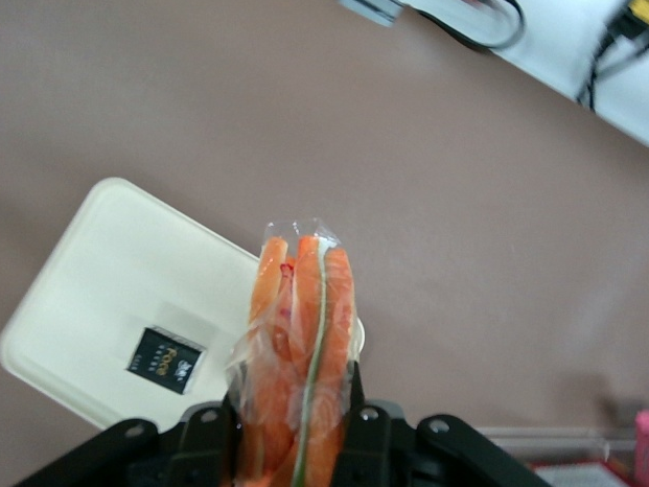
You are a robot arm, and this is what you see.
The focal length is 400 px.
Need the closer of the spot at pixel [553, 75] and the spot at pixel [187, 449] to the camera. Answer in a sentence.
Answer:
It looks like the spot at pixel [187, 449] is nearer.
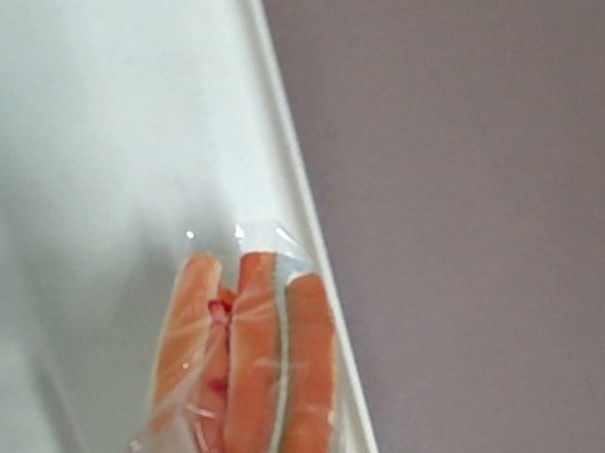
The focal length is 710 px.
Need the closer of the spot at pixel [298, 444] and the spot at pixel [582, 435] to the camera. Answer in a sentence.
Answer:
It looks like the spot at pixel [298, 444] is nearer.
